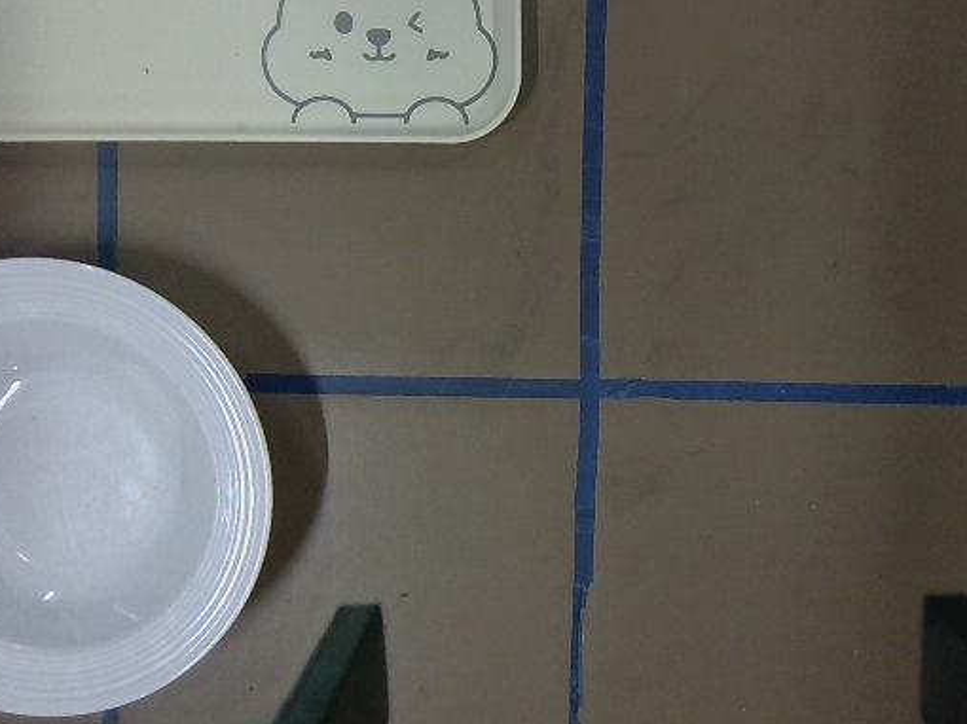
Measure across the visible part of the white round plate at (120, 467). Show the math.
Physical size ≈ 20.8 cm
Edge pixels: (121, 277), (121, 704)
Size in the image = 704 − 277 = 427 px
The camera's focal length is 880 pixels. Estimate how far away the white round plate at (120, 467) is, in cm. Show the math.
Distance = focal length × physical size ÷ size in the image = 880 × 20.8 ÷ 427 = 42.9 cm
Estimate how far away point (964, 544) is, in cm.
45.3
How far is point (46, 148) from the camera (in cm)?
43.4
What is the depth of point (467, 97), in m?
0.435
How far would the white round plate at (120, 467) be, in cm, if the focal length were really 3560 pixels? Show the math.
Distance = focal length × physical size ÷ size in the image = 3560 × 20.8 ÷ 427 = 173.4 cm
